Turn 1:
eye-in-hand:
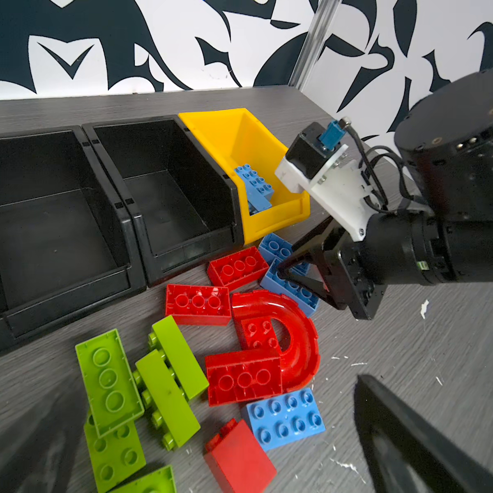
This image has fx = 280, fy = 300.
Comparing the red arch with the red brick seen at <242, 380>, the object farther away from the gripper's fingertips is the red arch.
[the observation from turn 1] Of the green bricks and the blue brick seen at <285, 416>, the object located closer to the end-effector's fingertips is the green bricks.
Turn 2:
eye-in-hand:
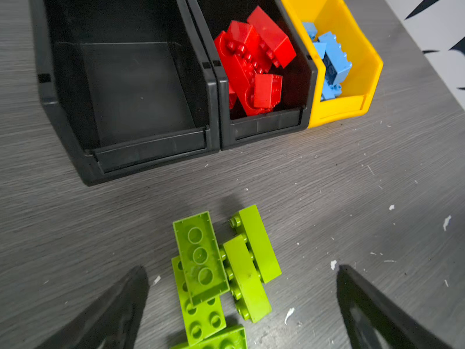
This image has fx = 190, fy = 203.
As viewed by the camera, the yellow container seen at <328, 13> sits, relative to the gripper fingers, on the right.
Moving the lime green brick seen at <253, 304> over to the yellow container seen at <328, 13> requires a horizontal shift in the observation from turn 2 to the right.
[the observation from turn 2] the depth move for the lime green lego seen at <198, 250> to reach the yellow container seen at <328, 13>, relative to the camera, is farther
